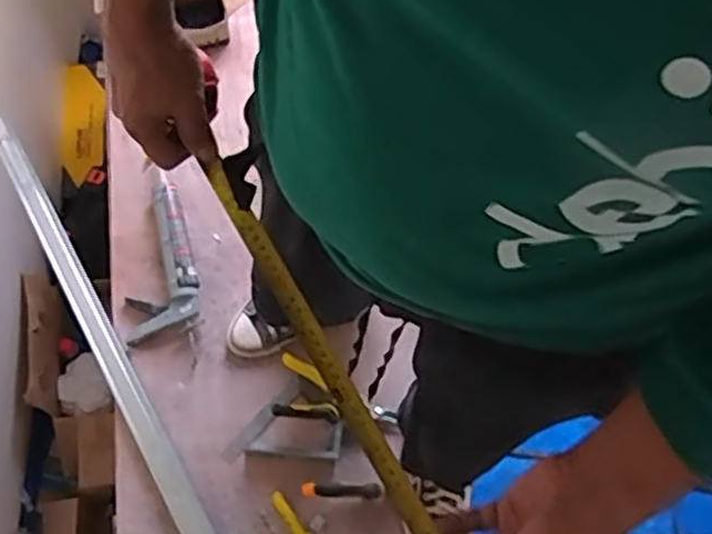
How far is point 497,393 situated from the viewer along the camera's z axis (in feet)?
2.293

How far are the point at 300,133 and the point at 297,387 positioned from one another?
3.318 feet

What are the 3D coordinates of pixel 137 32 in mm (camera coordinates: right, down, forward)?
(-159, -170, 543)

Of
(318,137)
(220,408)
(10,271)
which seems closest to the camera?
(318,137)

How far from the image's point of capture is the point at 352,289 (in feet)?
4.298

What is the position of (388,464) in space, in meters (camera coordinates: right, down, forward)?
(0.021, 0.148, 0.598)

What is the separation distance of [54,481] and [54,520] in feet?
0.409

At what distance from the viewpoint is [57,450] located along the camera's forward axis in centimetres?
191.3

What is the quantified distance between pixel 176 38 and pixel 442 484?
657 millimetres

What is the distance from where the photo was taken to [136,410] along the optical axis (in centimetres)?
135.3

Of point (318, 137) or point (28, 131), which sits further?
point (28, 131)

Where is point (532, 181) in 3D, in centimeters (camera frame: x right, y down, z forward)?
(6.9, -3.5, 32.5)

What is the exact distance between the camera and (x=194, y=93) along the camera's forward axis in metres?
0.588

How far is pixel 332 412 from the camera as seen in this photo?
1.365 metres

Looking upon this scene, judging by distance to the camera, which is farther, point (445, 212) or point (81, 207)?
point (81, 207)

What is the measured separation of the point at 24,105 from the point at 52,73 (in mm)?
222

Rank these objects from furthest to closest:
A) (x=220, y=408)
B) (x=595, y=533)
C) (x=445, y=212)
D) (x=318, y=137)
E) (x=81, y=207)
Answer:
(x=81, y=207) > (x=220, y=408) > (x=595, y=533) > (x=318, y=137) > (x=445, y=212)

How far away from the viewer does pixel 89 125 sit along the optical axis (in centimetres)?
210.7

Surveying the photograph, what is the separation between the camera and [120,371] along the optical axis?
136.8cm

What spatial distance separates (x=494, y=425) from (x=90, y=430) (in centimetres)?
129.9

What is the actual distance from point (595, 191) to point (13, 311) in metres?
1.745

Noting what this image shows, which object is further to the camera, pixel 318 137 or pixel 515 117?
pixel 318 137

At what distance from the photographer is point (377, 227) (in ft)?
1.271
